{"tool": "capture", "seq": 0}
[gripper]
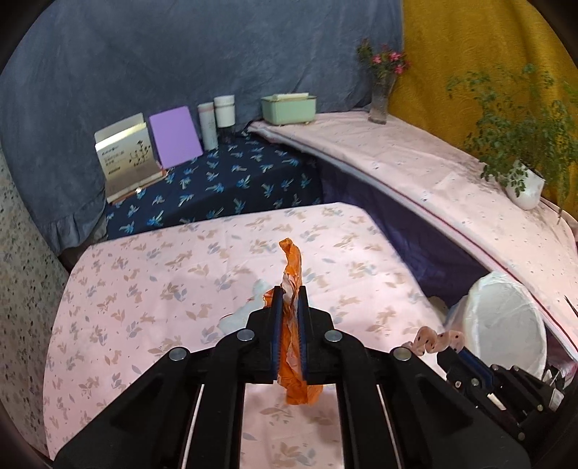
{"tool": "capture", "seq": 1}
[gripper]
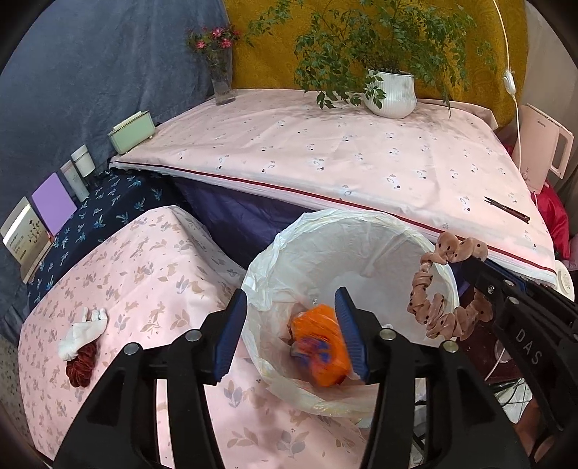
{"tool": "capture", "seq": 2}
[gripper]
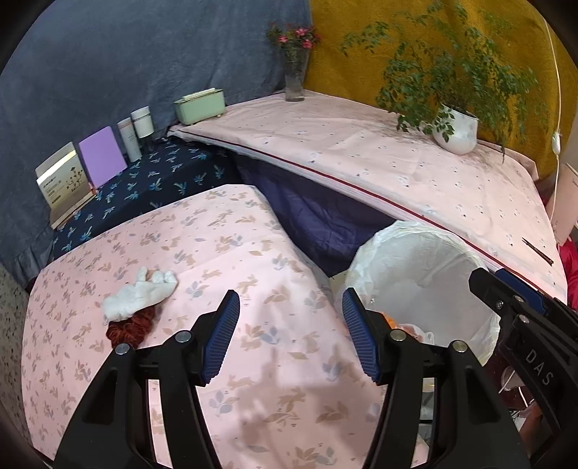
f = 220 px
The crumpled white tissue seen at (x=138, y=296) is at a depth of 8.7 inches.
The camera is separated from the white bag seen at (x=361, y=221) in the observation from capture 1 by 11.6 inches.
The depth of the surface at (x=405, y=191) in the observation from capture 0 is 17.6 inches.
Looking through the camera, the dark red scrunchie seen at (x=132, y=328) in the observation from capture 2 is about 8.2 inches away.
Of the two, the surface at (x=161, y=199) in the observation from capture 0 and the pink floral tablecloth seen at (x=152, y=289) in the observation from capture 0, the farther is the surface at (x=161, y=199) in the observation from capture 0.
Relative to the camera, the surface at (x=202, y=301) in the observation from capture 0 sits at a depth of 11.4 inches.
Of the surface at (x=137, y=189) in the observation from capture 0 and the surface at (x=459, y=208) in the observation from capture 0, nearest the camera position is the surface at (x=459, y=208) in the observation from capture 0.
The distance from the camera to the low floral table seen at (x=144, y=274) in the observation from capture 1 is 11.4 inches.
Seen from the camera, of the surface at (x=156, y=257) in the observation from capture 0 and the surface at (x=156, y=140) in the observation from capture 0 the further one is the surface at (x=156, y=140) in the observation from capture 0.
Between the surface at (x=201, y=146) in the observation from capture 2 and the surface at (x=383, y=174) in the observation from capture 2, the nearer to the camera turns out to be the surface at (x=383, y=174) in the observation from capture 2.
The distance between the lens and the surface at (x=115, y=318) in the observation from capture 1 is 9.5 inches.
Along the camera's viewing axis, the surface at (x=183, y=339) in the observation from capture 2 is 2.8 inches out.
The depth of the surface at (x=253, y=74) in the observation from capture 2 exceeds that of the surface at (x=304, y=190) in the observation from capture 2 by 8.6 inches.
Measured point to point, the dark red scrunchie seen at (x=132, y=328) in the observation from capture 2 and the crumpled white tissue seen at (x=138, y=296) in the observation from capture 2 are 1.7 inches apart.
